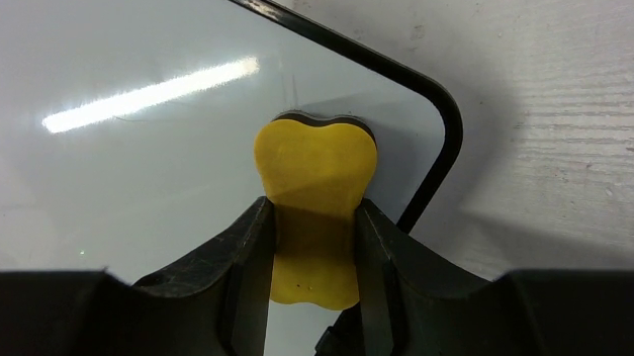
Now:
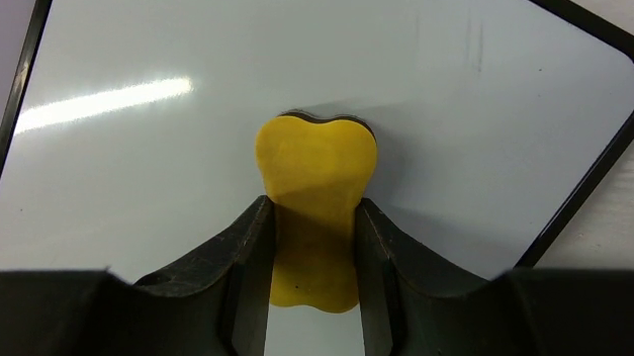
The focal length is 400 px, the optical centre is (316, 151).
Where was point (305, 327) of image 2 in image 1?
hidden
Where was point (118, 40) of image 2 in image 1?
[38, 102]
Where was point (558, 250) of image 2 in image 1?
hidden
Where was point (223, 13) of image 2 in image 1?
[99, 80]
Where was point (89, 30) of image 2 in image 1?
[19, 95]
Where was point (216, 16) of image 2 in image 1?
[95, 82]
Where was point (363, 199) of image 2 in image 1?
on the gripper
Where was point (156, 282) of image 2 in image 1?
on the gripper
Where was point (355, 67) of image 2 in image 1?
[196, 120]
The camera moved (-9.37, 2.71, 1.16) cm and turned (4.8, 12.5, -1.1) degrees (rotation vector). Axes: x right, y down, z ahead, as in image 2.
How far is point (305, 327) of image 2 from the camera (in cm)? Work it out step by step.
Same point in image 1: hidden, so can't triangulate
Depth ≈ 16.4 cm
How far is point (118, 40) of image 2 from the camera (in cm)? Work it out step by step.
Same point in image 1: (38, 102)
Lens distortion: small
Without the rotation = (38, 102) rotated by (-4.8, -12.5, 1.1) degrees = (-113, 122)
Disparity in x = -113 - 118 = -231 px
Pixels from centre = -113 - 316 = -429 px
Depth = (focal length · move right - pixels from centre · move ahead) / disparity = (400 · (-9.37) - (-429) · 1.16) / (-231) = (-3748 - (-497.64)) / (-231) = -3250.36 / (-231) = 14.1 cm
